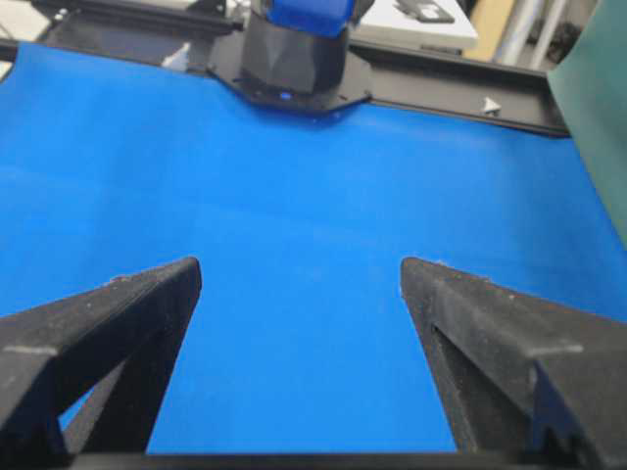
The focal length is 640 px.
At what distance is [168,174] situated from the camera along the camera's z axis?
2.086 feet

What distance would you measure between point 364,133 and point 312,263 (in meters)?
0.251

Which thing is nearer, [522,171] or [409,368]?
[409,368]

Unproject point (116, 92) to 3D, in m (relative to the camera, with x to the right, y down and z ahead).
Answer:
(-0.226, -0.176, 0.746)

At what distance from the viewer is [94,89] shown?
2.436 ft

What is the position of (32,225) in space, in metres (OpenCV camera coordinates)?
(-0.239, -0.014, 0.551)

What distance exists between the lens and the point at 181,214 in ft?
1.940

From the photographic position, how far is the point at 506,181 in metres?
0.723

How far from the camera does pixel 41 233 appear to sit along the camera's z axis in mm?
545

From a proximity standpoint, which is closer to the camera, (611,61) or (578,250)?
(578,250)

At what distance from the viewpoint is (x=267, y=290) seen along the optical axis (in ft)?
1.743

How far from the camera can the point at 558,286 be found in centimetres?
59.0

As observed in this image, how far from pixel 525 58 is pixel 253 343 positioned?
2903 mm

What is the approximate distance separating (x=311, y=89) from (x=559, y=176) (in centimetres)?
31.4

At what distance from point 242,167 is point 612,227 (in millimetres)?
401

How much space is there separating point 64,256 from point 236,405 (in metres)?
0.203

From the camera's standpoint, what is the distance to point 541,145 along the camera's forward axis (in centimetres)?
80.3

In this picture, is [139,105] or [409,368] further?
[139,105]

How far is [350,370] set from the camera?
0.478 metres

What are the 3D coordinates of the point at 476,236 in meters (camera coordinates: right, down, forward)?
(0.167, -0.006, 0.634)

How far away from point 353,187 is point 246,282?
189 millimetres

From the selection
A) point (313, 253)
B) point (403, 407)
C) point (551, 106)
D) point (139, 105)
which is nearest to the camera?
point (403, 407)

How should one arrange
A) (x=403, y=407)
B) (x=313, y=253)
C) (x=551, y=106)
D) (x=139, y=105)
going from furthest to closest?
(x=551, y=106)
(x=139, y=105)
(x=313, y=253)
(x=403, y=407)
